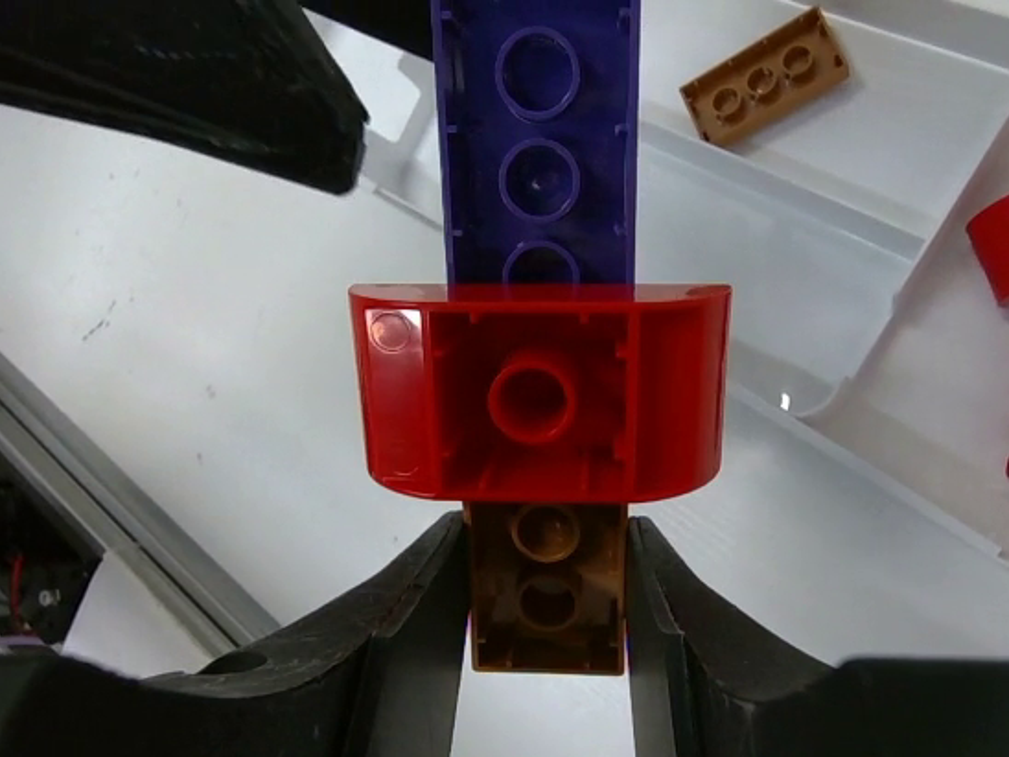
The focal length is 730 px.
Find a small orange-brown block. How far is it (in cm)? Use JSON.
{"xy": [790, 65], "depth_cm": 30.1}
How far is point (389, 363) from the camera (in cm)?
10.9
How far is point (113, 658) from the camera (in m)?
0.46
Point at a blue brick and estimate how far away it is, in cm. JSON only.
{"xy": [536, 74], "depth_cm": 11.2}
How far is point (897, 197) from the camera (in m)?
0.29
